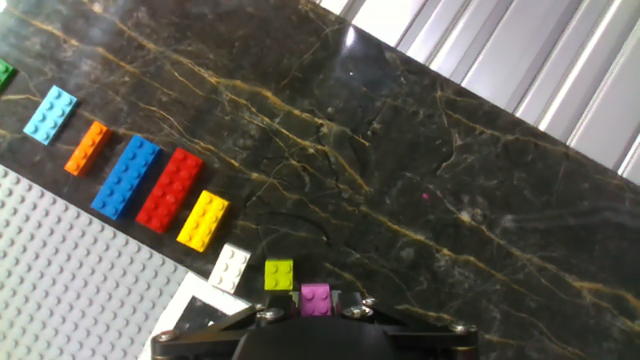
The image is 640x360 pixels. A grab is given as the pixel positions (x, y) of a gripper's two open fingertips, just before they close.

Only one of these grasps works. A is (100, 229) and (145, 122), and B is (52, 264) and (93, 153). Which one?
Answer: A

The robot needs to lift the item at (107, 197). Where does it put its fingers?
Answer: [[87, 242], [170, 113]]

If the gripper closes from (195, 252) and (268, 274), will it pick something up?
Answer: No

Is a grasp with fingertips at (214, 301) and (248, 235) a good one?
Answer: Yes

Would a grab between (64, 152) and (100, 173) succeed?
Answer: Yes

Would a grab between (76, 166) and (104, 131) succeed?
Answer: No

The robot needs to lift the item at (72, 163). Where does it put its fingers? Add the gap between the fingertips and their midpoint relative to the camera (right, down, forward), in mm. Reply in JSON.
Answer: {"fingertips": [[55, 194], [125, 104]], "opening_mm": 65, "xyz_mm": [-135, -16, 265]}

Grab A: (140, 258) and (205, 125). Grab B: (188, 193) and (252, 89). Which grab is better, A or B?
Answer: A

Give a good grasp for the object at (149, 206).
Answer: [[140, 245], [203, 136]]

